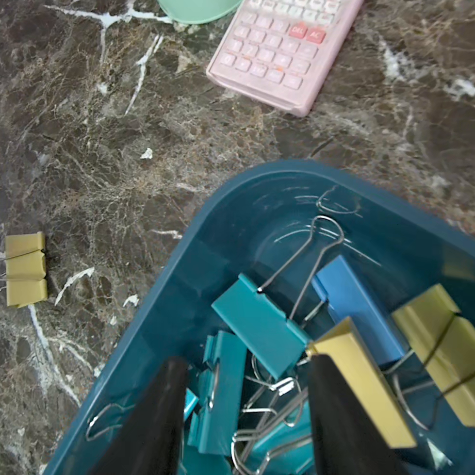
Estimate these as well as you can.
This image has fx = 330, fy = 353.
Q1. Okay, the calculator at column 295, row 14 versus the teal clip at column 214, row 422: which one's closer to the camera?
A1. teal clip

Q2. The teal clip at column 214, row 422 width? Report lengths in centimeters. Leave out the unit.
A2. 2.2

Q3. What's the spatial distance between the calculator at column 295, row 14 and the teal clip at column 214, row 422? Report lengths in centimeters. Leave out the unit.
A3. 23.0

